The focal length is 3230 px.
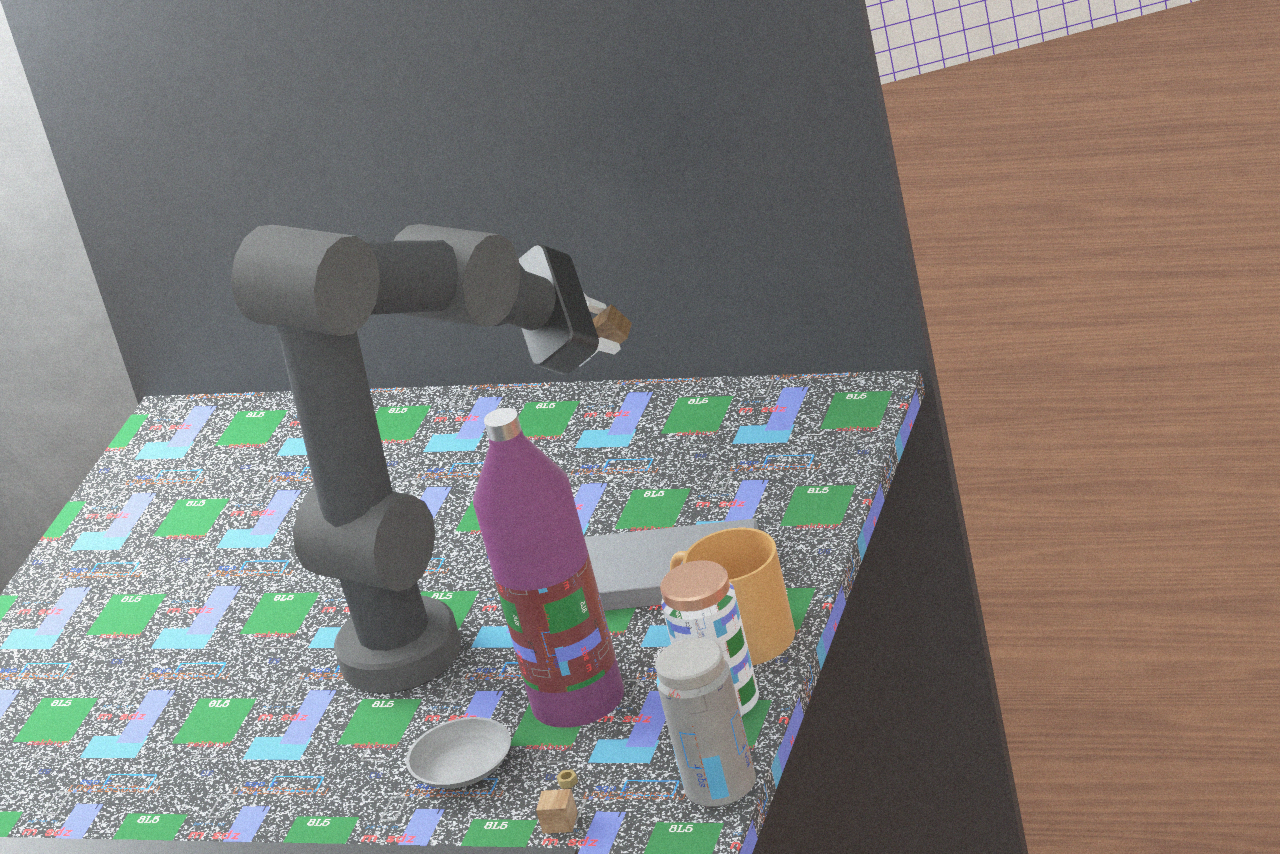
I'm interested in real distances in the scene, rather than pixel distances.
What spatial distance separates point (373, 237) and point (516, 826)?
845 millimetres

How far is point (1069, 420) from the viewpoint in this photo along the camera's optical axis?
483.9 centimetres

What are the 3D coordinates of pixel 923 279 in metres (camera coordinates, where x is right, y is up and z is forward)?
(0.465, 0.242, 5.294)

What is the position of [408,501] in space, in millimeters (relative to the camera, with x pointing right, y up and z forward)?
(-215, -69, 3002)

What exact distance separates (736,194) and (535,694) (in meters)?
0.627

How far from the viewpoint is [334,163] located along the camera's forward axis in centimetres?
341.7

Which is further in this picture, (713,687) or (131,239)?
(131,239)

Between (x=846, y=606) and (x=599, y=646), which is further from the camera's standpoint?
(x=846, y=606)

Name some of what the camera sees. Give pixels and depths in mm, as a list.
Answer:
- bowl (458,752): 2950 mm

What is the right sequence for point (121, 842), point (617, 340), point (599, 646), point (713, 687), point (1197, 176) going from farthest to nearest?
point (1197, 176), point (617, 340), point (599, 646), point (713, 687), point (121, 842)

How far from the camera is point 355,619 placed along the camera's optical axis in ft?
10.032

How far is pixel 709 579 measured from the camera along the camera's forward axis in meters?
2.855

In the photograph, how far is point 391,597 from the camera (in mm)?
3032

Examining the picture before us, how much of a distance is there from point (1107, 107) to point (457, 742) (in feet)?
9.888

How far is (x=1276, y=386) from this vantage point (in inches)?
188.88

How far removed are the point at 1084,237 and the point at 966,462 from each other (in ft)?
2.180

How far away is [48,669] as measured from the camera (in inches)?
126.89

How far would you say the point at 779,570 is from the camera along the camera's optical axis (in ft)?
9.718
